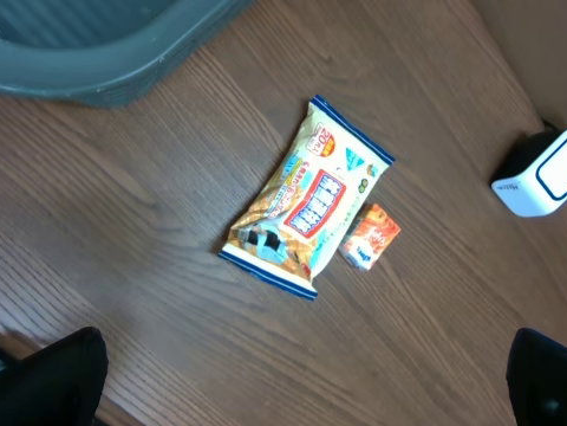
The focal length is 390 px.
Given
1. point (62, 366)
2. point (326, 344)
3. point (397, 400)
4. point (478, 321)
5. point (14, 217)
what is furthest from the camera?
point (478, 321)

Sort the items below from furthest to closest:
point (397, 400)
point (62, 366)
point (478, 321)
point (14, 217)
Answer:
point (478, 321)
point (397, 400)
point (14, 217)
point (62, 366)

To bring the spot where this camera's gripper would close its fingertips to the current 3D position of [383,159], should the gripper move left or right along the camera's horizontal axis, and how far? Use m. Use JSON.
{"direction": "right", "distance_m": 0.127}

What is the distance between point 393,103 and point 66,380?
0.523 m

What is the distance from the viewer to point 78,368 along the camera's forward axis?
0.277 ft

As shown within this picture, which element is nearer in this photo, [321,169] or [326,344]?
[321,169]

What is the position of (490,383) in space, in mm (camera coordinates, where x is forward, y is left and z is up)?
(603, -337, -278)

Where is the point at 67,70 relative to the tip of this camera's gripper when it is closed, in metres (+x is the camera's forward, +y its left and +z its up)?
(0.196, 0.164, 0.140)

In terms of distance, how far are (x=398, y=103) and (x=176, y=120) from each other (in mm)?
300

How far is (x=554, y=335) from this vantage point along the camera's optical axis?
0.652 meters

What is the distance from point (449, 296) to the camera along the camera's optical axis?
0.569 m

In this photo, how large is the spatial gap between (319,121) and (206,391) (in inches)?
13.64

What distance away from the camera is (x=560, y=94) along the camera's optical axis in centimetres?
57.4

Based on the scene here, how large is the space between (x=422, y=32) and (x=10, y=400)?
60.6 cm

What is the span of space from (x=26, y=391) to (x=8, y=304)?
39.6 cm

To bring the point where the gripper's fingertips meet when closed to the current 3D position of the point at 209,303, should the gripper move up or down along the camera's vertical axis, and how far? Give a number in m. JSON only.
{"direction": "down", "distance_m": 0.072}

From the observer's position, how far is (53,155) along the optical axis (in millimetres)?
396

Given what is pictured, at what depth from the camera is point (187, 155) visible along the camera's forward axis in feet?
1.438

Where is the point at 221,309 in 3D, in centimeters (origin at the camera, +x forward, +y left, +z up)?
(45.6, 7.3, -11.4)

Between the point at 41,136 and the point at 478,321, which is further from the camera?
the point at 478,321

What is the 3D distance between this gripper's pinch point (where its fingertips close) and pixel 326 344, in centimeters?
43.4

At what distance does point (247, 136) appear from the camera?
460 mm

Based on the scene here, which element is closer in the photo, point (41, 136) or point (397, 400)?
point (41, 136)

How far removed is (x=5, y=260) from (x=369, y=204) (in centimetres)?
41.6

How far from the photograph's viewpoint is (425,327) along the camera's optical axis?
55.6 centimetres

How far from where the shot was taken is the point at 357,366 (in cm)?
51.9

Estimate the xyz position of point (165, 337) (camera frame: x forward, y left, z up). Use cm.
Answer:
(43.8, 13.2, -14.1)
